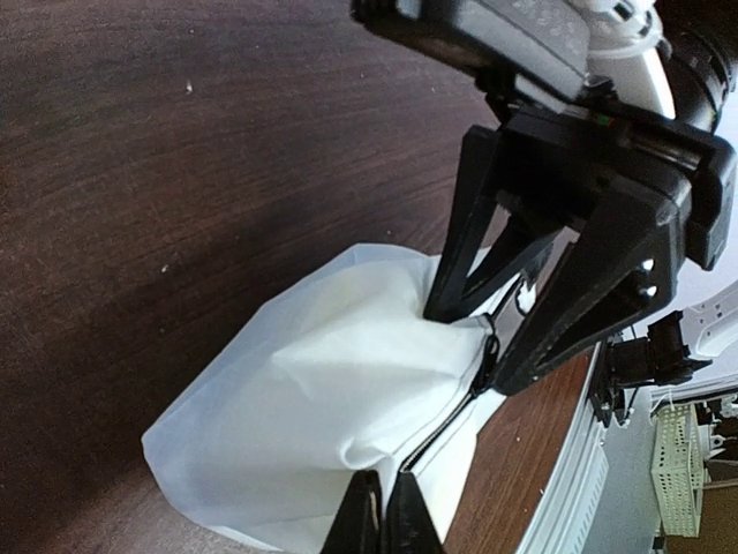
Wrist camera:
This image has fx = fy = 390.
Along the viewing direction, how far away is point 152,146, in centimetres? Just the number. 17
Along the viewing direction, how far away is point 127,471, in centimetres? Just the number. 12
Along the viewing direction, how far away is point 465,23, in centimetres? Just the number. 6
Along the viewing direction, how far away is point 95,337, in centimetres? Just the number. 13
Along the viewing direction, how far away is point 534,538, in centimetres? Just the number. 28
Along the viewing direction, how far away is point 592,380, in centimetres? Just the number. 44
